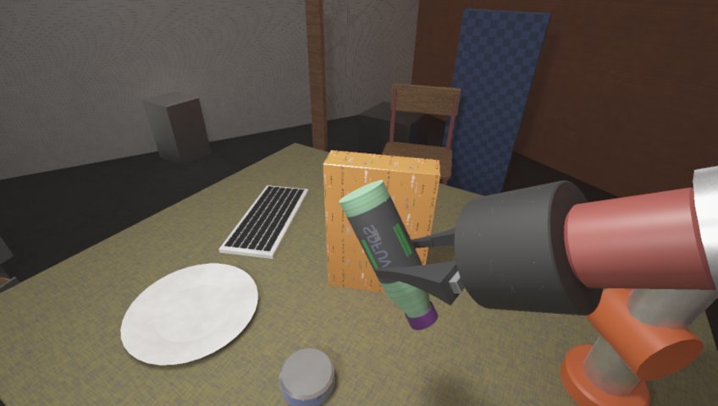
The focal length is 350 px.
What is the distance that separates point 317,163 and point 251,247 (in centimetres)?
48.7

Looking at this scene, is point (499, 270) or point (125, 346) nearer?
point (499, 270)

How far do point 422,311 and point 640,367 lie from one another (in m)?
0.333

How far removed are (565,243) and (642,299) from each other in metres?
0.366

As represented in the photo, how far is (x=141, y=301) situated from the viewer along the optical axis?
26.49 inches

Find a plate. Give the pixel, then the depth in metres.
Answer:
(189, 314), 0.662 metres

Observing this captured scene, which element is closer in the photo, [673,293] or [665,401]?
[673,293]

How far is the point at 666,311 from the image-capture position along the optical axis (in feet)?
1.403

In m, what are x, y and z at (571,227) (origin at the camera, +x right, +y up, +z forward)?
(0.120, -0.014, 0.196)

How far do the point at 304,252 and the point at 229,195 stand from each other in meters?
0.356

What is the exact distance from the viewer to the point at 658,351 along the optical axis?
42.5cm

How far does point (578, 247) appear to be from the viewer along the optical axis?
0.626 ft

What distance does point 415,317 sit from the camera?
0.334m

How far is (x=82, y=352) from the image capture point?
0.596m

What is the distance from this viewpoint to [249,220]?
900 mm

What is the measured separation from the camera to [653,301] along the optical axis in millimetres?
437

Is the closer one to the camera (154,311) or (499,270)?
(499,270)

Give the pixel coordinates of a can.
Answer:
[306, 377]

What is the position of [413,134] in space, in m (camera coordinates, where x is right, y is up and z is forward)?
(0.383, 0.478, 2.440)

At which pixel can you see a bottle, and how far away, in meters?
[388, 248], 0.309 meters

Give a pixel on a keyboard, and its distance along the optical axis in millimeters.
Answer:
(265,222), 891 millimeters
